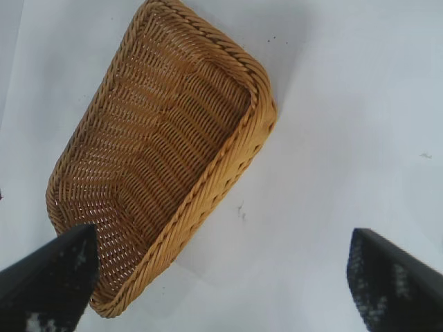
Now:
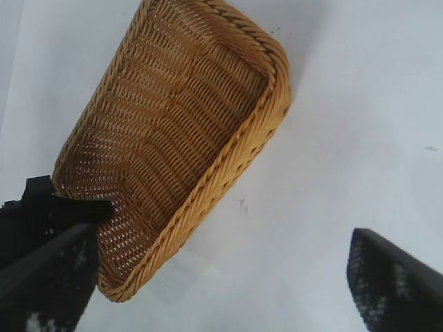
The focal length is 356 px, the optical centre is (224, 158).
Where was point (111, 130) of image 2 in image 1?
[103, 146]
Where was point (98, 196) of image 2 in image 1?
[91, 211]
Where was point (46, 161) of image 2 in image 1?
[39, 177]
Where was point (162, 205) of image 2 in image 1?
[154, 220]
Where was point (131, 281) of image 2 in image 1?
[121, 296]
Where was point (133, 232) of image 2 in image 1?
[125, 247]
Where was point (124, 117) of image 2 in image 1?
[116, 133]
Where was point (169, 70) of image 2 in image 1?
[159, 88]
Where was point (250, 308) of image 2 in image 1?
[242, 321]
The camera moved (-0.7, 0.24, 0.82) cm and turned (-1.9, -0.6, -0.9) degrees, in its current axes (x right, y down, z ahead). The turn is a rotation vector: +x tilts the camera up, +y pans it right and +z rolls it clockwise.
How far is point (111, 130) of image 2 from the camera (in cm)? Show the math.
In image 1: (103, 146)
Lens distortion: small
Corrected for the turn = (103, 146) rotated by (1.9, 0.6, 0.9) degrees = (107, 132)
Parallax in x = 107 - 111 = -4 px, too small to triangulate
Depth by eye ≈ 39.3 cm
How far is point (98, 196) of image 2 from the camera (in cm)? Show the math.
In image 1: (91, 211)
Lens distortion: small
Corrected for the turn = (91, 211) rotated by (1.9, 0.6, 0.9) degrees = (95, 197)
Parallax in x = 95 - 98 = -3 px, too small to triangulate
Depth by eye ≈ 41.0 cm
